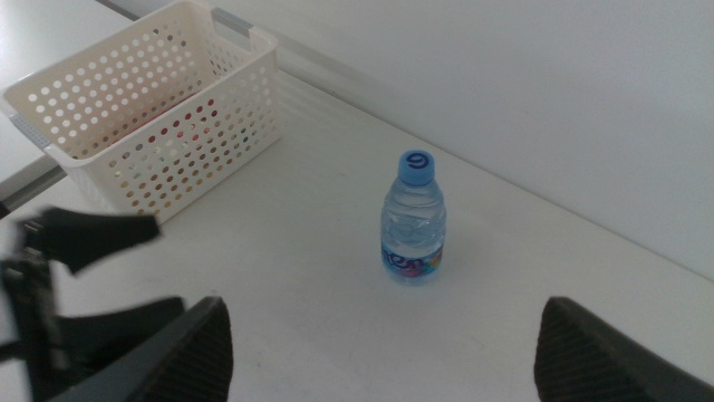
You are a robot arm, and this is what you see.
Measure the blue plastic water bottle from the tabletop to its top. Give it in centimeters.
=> ~17.2 cm.
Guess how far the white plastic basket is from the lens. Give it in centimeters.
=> ~70.2 cm.
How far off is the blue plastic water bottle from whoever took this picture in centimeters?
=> ~45.7 cm.
